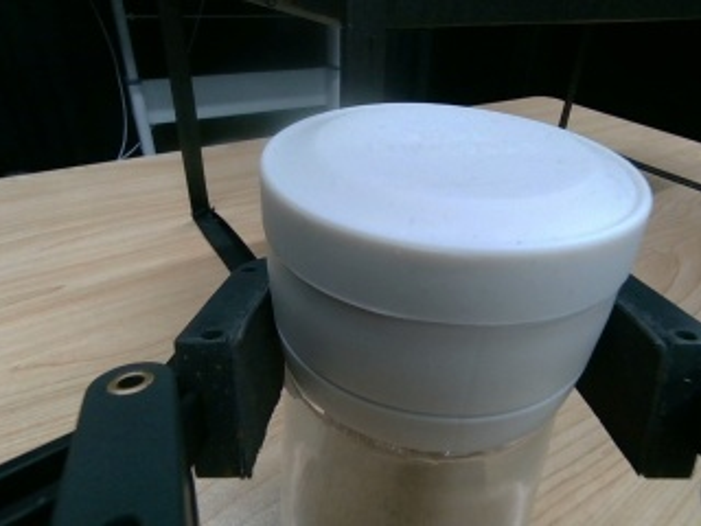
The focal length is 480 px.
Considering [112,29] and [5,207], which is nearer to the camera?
[5,207]

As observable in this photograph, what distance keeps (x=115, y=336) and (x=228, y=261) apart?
6.4cm

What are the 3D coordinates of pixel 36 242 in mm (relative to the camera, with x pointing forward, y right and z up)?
(263, -168, 11)

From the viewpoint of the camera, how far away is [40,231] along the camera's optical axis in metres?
0.272

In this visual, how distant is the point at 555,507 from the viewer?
0.513 feet

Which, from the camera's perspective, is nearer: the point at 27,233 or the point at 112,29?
the point at 27,233

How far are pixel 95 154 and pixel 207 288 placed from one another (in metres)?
1.687

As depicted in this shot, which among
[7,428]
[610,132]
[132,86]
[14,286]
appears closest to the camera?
[7,428]

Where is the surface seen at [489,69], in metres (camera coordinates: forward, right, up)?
(1.324, 0.395, 0.549)

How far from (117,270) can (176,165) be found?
5.08 inches

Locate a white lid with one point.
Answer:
[454, 198]

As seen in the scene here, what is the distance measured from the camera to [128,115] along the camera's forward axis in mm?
1620

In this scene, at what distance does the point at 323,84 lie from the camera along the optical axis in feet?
5.128

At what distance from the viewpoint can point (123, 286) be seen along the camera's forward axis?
237mm

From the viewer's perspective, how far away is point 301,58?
5.146 feet

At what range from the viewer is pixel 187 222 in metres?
0.286

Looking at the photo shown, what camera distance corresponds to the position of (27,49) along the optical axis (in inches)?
57.92

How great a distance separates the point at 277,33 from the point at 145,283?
1457 mm
